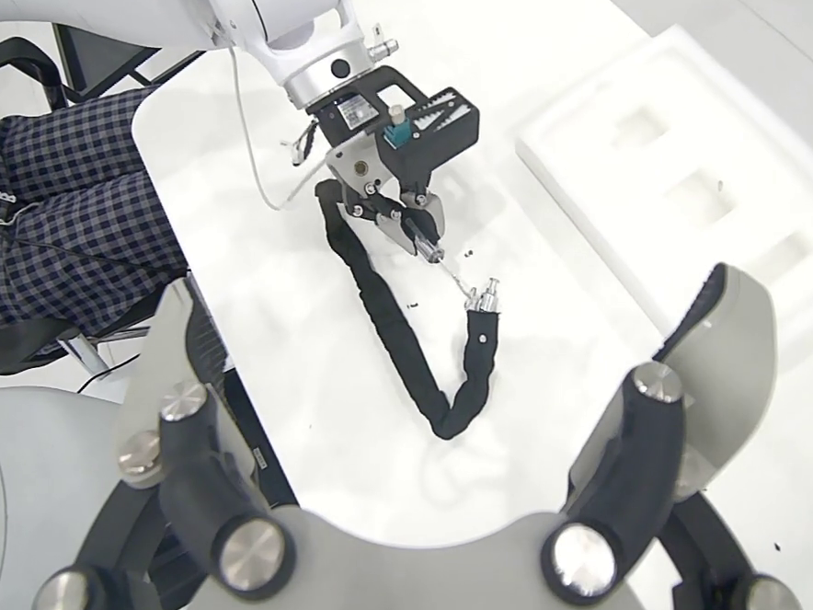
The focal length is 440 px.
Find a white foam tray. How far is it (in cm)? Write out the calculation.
Position in the image: (667, 162)
Edge pixels: (622, 283), (787, 127)
Apparent span = √((787 − 622)² + (283 − 127)²) = 227 px
Physical span ≈ 21.9 cm
Distance = focal length × physical span / apparent span = 440 × 21.9 / 227 = 42.4 cm
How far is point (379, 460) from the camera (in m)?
0.443
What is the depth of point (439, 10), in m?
0.557
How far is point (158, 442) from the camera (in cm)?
7.9
